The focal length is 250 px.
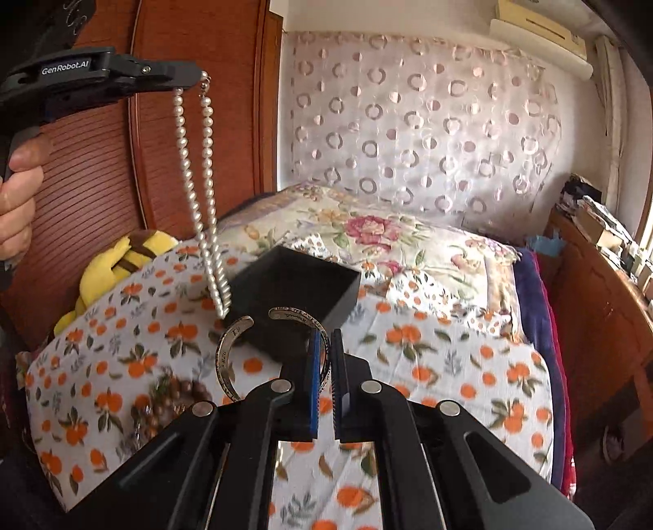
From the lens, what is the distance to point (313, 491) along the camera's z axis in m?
0.148

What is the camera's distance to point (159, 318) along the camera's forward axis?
0.290 m

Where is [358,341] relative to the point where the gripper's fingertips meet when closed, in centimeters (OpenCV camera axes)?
(3.8, 4.0, 15.5)

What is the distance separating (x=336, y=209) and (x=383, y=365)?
1111 millimetres

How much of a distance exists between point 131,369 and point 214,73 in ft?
3.773

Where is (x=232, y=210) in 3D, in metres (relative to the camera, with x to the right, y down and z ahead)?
(-0.465, -0.324, 1.176)

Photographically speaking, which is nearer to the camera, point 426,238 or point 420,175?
point 426,238

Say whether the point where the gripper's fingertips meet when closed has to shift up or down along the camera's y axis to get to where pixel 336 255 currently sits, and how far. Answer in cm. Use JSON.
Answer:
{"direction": "up", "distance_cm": 11.1}

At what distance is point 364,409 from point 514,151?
2089 millimetres

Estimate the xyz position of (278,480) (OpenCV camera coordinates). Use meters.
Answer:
(-0.039, 0.170, 0.154)

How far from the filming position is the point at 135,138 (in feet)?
1.913

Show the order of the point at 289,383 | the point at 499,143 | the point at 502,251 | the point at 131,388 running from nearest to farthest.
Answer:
the point at 289,383 → the point at 131,388 → the point at 502,251 → the point at 499,143

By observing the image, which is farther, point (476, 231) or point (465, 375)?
point (476, 231)

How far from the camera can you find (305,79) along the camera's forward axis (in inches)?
65.97

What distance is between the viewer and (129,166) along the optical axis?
2.089ft

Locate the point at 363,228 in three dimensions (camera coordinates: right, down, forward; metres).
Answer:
(0.175, -0.211, 1.127)

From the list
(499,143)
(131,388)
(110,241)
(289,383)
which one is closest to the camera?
(289,383)

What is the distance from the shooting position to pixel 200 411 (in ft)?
0.205

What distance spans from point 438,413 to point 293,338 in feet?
0.544

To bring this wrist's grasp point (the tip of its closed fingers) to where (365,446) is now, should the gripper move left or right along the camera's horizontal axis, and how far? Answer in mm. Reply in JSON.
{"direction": "right", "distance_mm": 34}

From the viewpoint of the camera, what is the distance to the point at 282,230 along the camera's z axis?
1.033 meters

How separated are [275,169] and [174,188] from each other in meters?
1.546

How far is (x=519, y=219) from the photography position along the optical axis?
1.521 m

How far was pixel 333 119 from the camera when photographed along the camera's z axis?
181.1cm

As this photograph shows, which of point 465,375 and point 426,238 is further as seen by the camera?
point 426,238

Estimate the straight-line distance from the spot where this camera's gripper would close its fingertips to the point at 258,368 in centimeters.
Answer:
15.3

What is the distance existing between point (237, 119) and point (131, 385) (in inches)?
47.65
